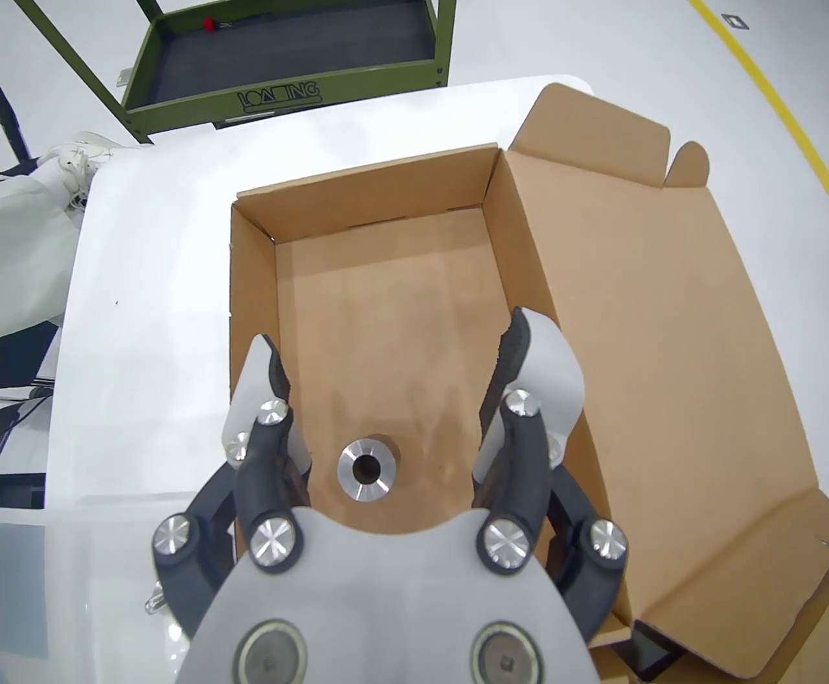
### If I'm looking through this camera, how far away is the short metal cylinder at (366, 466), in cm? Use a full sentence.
Looking through the camera, the short metal cylinder at (366, 466) is about 20.0 cm away.

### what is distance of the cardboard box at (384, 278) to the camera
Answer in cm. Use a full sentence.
In camera coordinates, the cardboard box at (384, 278) has a depth of 27.8 cm.

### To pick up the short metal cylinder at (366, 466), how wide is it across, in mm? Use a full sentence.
The true width of the short metal cylinder at (366, 466) is 38 mm.

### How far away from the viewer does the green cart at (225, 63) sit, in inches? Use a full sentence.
Relative to the camera, the green cart at (225, 63) sits at a depth of 25.2 in.

